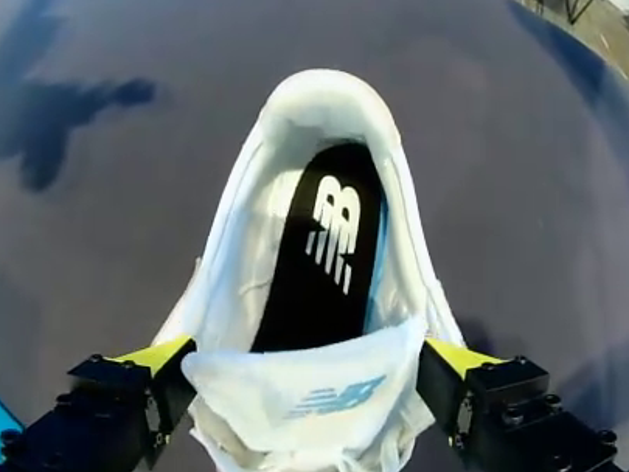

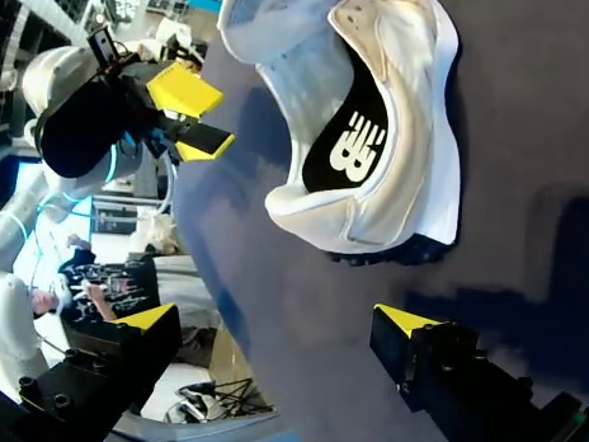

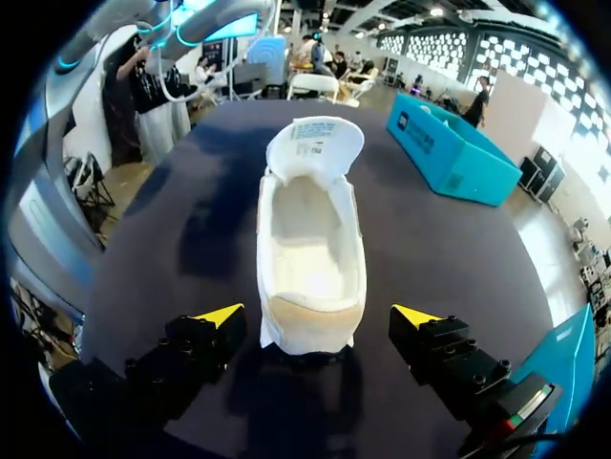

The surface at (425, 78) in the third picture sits 179.8 inches from the camera.
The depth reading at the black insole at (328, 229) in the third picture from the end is 6.7 inches.
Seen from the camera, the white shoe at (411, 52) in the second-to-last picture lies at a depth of 4.6 inches.
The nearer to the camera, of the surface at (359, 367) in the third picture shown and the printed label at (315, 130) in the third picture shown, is the printed label at (315, 130) in the third picture shown.
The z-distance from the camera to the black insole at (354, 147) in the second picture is 6.4 inches.
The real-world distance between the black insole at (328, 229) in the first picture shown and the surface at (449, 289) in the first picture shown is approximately 4.1 inches.
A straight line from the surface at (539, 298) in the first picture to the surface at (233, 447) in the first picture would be 9.2 inches long.
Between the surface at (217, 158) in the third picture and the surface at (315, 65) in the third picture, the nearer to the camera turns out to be the surface at (217, 158) in the third picture.
